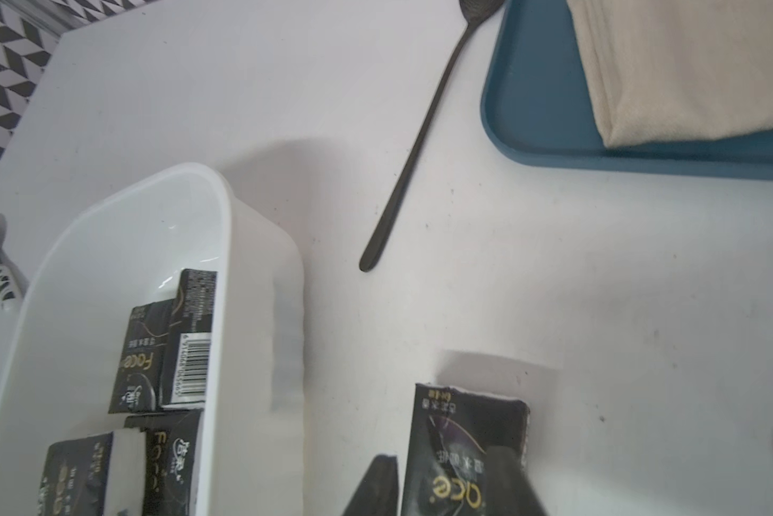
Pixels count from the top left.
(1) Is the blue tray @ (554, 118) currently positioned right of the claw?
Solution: yes
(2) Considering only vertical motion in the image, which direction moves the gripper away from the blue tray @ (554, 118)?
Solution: down
